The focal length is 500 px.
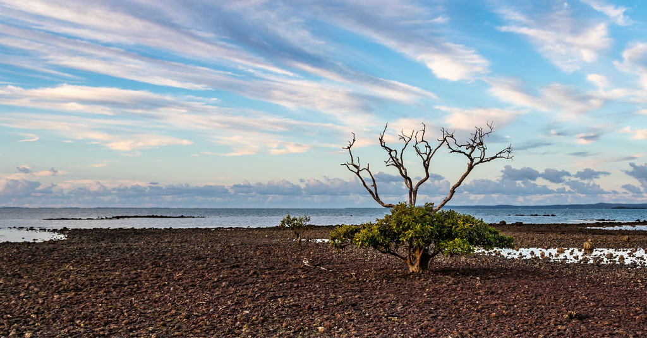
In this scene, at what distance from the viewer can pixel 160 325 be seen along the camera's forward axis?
1163 cm

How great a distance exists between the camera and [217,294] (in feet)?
48.9

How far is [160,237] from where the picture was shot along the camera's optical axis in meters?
48.3

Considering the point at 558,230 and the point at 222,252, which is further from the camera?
the point at 558,230

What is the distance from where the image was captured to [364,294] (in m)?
15.1

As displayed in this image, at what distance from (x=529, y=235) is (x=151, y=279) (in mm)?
42406

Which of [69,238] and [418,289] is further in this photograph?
[69,238]

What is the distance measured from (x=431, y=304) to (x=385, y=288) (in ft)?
8.28

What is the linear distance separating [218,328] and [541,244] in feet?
104

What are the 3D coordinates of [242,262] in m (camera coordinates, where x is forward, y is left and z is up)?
(21.31, 3.48, -4.03)

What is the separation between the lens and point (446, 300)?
1411cm

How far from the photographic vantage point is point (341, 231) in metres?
18.9

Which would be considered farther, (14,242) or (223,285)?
(14,242)

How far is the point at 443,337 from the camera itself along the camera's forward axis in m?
10.6

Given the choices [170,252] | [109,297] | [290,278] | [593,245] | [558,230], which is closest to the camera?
[109,297]

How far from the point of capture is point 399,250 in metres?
30.5

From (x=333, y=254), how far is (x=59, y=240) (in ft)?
87.9

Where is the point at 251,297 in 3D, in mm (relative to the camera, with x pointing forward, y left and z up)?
(14469, 2089, -3745)

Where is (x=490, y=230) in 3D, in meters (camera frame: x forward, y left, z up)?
(18.47, -6.21, -2.29)

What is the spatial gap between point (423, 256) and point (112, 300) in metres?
10.9

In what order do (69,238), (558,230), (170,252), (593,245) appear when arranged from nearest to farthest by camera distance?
(170,252) → (593,245) → (69,238) → (558,230)

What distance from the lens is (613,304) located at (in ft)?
45.3

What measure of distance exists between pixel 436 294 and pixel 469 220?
438cm
